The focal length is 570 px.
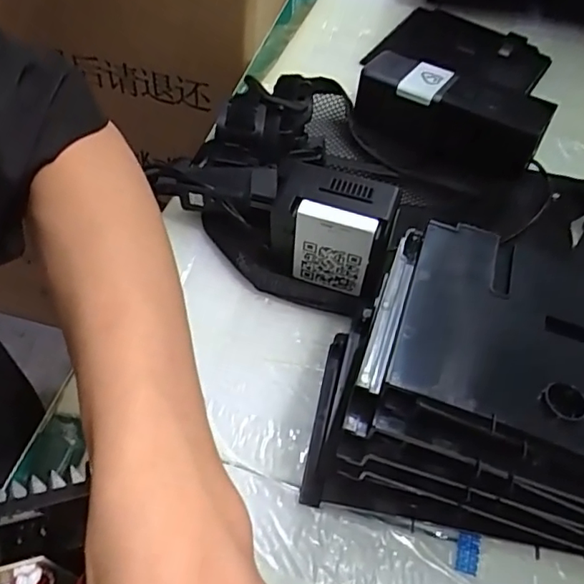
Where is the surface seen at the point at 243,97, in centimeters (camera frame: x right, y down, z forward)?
(-3.6, -14.5, 42.5)

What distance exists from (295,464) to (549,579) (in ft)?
0.49

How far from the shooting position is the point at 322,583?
302mm

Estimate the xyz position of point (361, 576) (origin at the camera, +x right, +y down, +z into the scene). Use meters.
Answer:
(0.038, 0.153, 0.306)

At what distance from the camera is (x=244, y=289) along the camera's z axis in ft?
1.34

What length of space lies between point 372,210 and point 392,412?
140mm

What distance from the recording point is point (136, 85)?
0.64 metres

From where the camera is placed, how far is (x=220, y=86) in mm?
598

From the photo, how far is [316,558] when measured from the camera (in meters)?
0.31

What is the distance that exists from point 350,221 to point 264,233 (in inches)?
2.86

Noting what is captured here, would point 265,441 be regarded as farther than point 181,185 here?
No

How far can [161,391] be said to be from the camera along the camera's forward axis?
0.18 m

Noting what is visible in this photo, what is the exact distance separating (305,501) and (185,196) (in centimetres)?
23.1

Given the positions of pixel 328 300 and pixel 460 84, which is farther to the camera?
pixel 460 84

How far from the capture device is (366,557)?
0.31 meters

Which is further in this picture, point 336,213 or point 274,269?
point 274,269

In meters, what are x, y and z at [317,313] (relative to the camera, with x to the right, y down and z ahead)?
(0.018, 0.015, 0.397)

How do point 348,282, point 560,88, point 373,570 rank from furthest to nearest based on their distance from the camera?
point 560,88 → point 348,282 → point 373,570

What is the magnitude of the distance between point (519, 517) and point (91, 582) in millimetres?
210

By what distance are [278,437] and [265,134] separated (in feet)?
0.74

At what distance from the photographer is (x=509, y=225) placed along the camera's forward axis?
40.7cm

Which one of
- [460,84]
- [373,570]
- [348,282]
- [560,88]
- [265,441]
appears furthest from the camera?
[560,88]

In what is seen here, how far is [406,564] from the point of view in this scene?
0.31m
